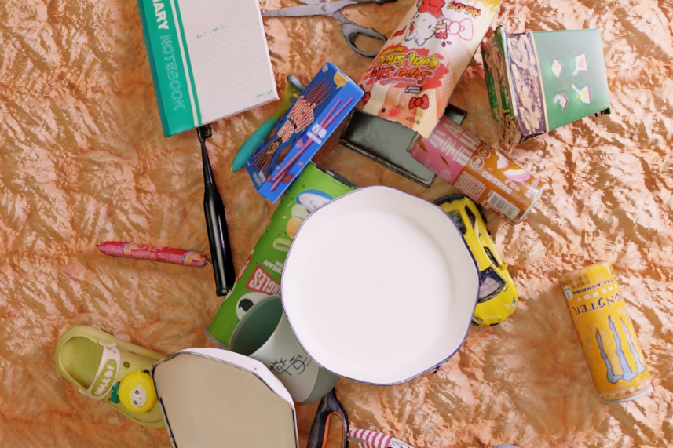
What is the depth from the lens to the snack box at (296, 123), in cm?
80.3
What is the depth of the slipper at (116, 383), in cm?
86.8
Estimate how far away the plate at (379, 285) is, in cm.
75.0
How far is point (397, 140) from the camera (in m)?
0.81
